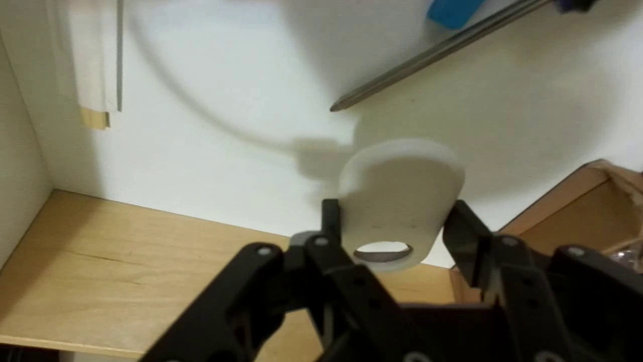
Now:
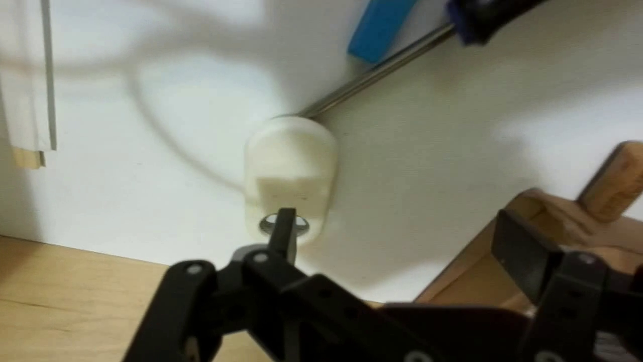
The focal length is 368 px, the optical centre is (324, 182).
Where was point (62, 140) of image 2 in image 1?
[127, 102]
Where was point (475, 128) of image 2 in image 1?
[553, 98]
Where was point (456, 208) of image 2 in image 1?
[515, 177]
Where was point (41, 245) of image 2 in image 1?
[105, 202]
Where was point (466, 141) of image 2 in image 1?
[541, 111]
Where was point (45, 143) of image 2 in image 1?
[112, 104]
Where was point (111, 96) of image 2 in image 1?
[180, 60]
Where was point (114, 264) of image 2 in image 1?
[172, 221]
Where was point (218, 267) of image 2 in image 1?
[269, 226]
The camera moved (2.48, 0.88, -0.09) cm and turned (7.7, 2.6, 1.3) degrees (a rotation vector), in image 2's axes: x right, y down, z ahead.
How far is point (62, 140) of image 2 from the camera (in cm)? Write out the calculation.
Same point in image 1: (127, 102)
Lens distortion: small
Corrected for the turn = (127, 102) rotated by (-7.7, -2.6, -1.3) degrees = (108, 156)
Disparity in x = 108 − 62 = 46 px
Pixels from centre = 108 − 324 = -216 px
Depth = (focal length × move right − pixels from centre × move ahead) / disparity = (368 × 2.48 − (-216) × (-0.09)) / 46 = (912.64 − 19.44) / 46 = 893.2 / 46 = 19.4 cm
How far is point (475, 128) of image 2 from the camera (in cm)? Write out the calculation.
Same point in image 1: (553, 98)
Lens distortion: small
Corrected for the turn = (553, 98) rotated by (-7.7, -2.6, -1.3) degrees = (525, 146)
Disparity in x = 525 − 475 = 50 px
Pixels from centre = 525 − 324 = 201 px
Depth = (focal length × move right − pixels from centre × move ahead) / disparity = (368 × 2.48 − 201 × (-0.09)) / 50 = (912.64 − (-18.09)) / 50 = 930.73 / 50 = 18.6 cm
